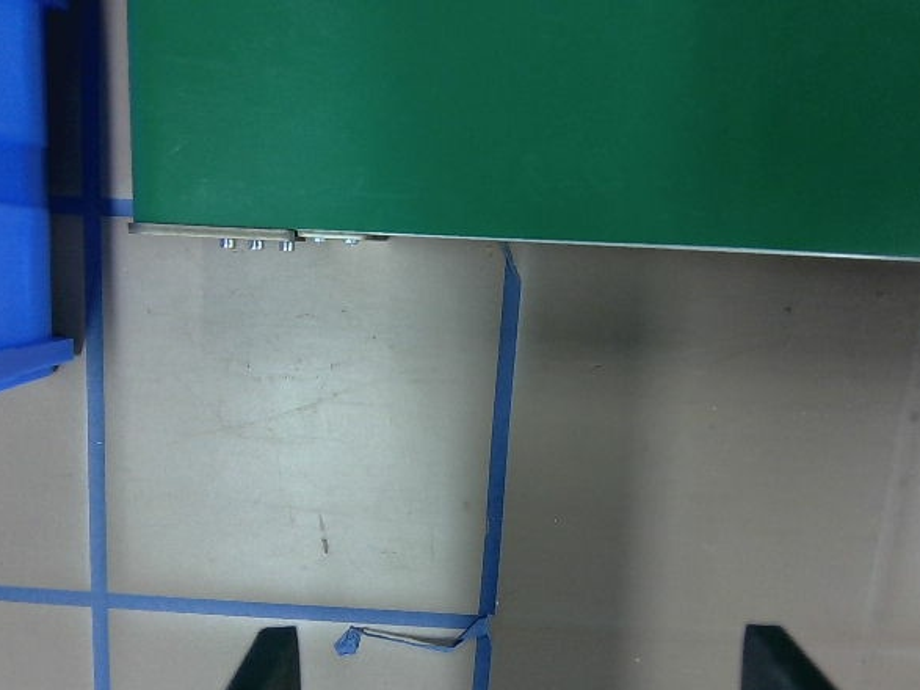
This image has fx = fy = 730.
**Question:** Relative to my fingertips, how far to the side is the blue bin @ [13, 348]?
**Answer:** The side offset from the fingertips to the blue bin works out to 0.247 metres to the left.

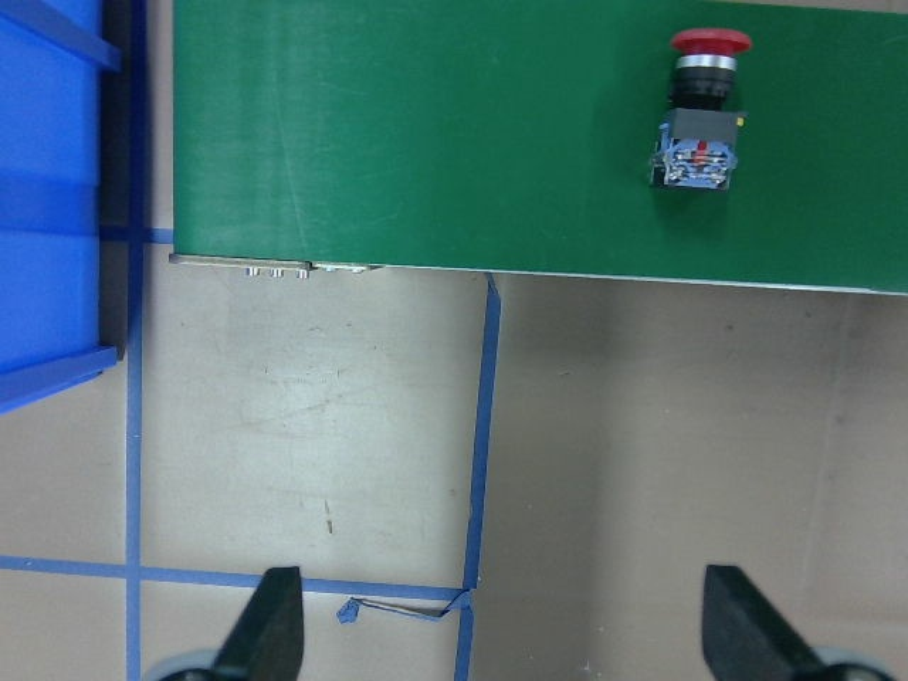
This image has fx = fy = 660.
**Question:** Relative to my fingertips, how far to the side is the blue bin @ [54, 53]?
**Answer:** The side offset from the fingertips to the blue bin works out to 0.237 metres to the left.

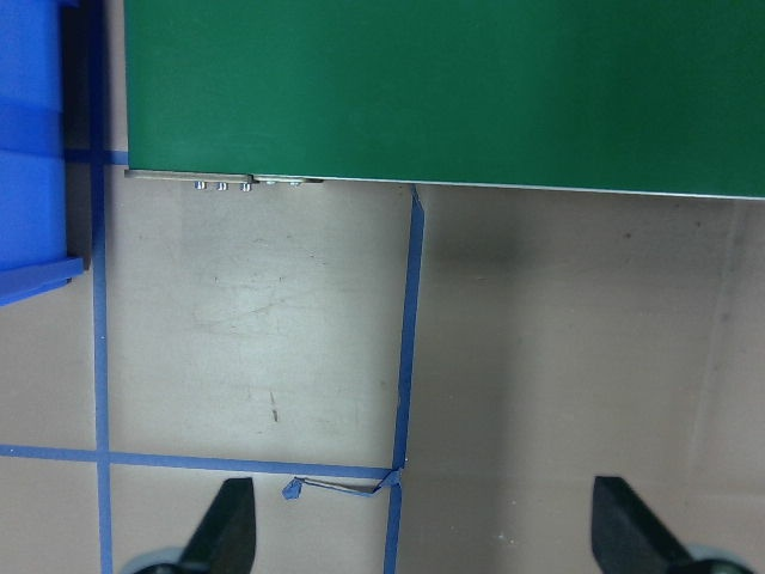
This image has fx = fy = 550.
**Question:** Relative to my fingertips, how far to the side is the blue bin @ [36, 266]?
**Answer:** The side offset from the fingertips to the blue bin works out to 0.247 metres to the left.

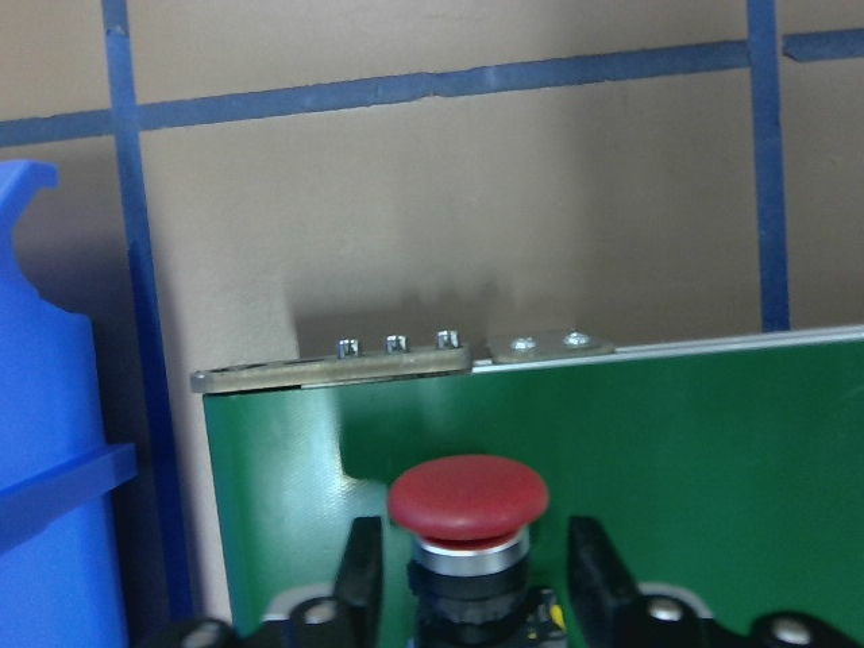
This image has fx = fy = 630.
**Question:** Relative to my fingertips, how far to the side is the red-capped button?
**Answer:** The side offset from the fingertips to the red-capped button works out to 0.006 metres to the left.

